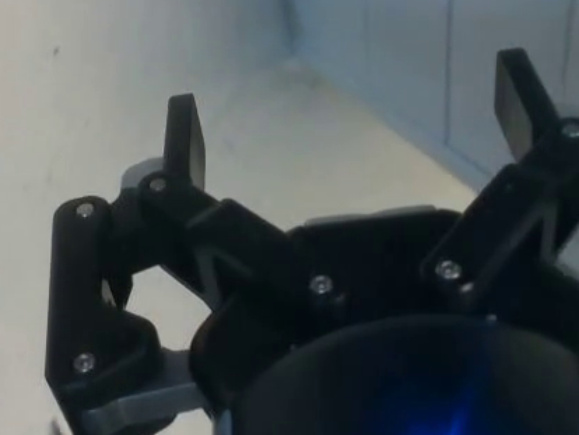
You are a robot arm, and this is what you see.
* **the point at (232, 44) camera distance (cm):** 57.0
